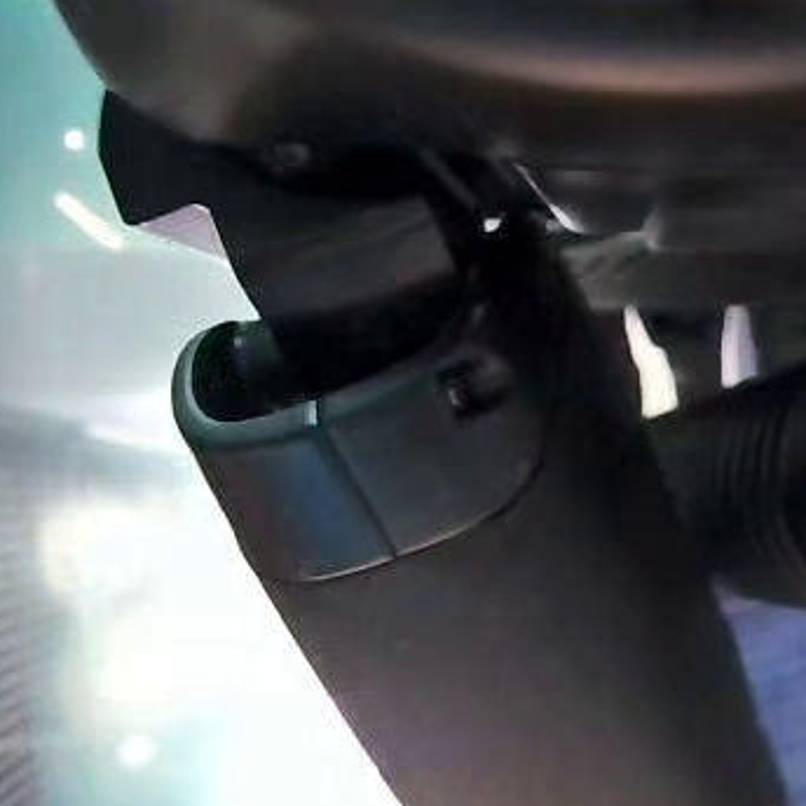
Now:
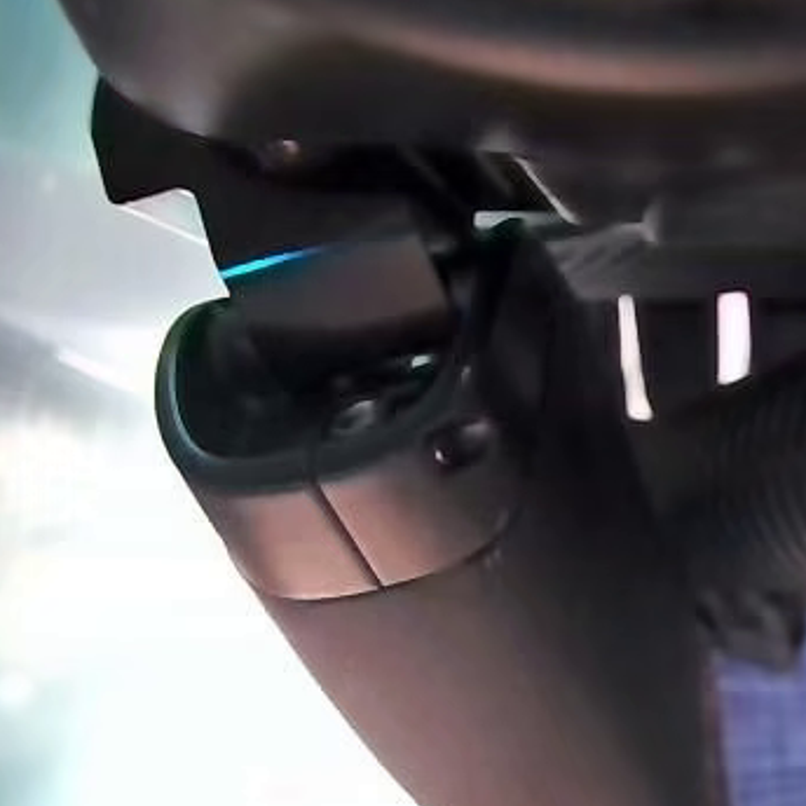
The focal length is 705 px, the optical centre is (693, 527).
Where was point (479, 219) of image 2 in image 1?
on the gripper
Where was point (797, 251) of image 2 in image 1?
on the gripper
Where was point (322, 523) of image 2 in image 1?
moved
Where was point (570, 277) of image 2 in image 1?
on the gripper
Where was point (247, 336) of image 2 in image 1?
on the gripper
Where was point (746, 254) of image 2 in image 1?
on the gripper
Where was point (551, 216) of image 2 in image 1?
on the gripper
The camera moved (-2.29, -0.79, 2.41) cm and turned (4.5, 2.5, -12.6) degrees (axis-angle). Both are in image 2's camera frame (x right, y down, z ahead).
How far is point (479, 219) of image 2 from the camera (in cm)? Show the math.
In image 1: it moves with the camera, so can't triangulate
Depth ≈ 6.3 cm
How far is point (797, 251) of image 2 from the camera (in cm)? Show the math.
In image 1: it moves with the camera, so can't triangulate
Depth ≈ 8.2 cm
